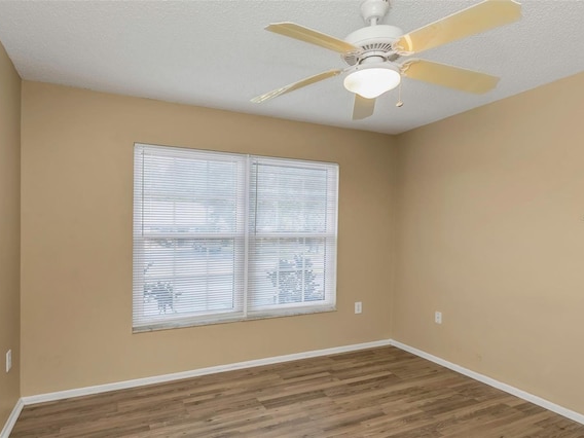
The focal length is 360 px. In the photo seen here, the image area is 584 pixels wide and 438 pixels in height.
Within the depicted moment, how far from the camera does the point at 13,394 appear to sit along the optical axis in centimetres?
246

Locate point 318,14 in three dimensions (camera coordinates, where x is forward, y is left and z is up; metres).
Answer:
(1.80, -0.13, 1.01)

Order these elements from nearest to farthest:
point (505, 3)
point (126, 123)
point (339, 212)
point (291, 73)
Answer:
point (505, 3), point (291, 73), point (126, 123), point (339, 212)

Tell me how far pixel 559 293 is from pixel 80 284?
3587mm

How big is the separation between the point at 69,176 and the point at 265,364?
93.0 inches

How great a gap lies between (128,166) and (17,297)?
123cm

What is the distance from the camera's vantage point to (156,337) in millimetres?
3058

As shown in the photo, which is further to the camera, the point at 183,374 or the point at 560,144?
the point at 183,374

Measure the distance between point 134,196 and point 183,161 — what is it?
51 centimetres

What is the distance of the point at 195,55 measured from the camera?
7.35 ft

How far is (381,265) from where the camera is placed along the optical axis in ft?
13.6

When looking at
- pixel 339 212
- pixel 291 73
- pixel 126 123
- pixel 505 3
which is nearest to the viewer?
pixel 505 3

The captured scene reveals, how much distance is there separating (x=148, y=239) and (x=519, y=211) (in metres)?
3.03

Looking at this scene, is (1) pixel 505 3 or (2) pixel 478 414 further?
(2) pixel 478 414

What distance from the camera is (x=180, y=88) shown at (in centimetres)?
280

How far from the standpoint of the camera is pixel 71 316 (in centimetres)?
279

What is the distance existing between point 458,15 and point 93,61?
7.13ft

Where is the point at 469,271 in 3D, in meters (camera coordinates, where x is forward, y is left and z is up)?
(3.33, -1.61, -0.48)

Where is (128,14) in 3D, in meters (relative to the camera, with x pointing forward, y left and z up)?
(1.82, 0.83, 1.03)

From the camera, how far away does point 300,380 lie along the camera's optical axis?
3139 millimetres

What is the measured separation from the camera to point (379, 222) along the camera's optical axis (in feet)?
13.5

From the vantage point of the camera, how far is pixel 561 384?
8.62 feet

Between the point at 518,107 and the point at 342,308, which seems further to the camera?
the point at 342,308
